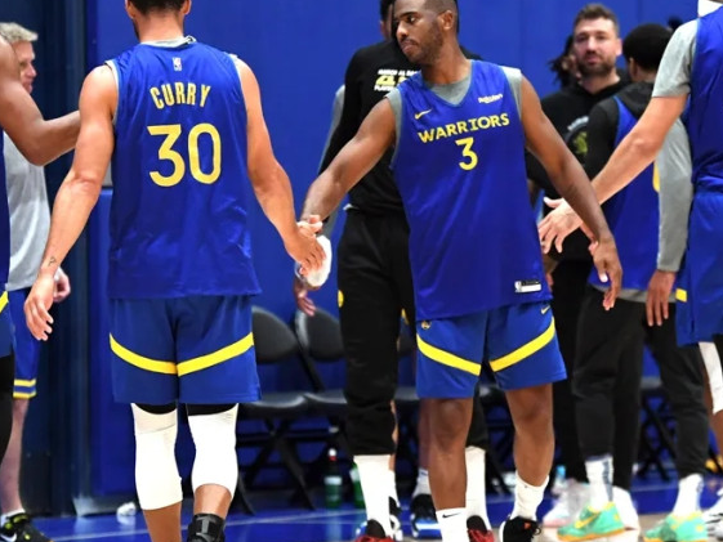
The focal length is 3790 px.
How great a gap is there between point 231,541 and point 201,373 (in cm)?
582

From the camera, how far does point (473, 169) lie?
11851 mm

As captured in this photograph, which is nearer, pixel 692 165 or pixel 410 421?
pixel 692 165

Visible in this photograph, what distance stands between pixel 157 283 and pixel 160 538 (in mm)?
827

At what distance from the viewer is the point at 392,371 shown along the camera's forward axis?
47.8 ft

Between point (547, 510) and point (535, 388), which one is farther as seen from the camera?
point (547, 510)

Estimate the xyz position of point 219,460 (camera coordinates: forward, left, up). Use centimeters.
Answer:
(1106, 41, -55)

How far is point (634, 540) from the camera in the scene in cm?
1592

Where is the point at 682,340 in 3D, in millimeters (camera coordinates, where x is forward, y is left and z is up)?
(12810, -1083, -235)

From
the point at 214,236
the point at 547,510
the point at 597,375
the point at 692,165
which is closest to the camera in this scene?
the point at 214,236

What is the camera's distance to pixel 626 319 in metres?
15.9

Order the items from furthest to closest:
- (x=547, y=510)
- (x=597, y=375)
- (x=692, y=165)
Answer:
1. (x=547, y=510)
2. (x=597, y=375)
3. (x=692, y=165)

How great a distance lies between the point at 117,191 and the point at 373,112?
1.24 meters

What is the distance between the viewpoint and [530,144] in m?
12.0

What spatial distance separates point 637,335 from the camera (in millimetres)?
16164

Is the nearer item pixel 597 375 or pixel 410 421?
pixel 597 375

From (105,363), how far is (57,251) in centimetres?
882

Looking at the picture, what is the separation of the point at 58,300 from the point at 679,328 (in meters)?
6.69

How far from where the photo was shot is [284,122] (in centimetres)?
2075

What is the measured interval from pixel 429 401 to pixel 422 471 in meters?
1.51

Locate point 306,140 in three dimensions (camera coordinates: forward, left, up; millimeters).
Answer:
(20935, 306, 719)

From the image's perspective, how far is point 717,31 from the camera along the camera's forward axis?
12449mm

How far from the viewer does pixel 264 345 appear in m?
20.1
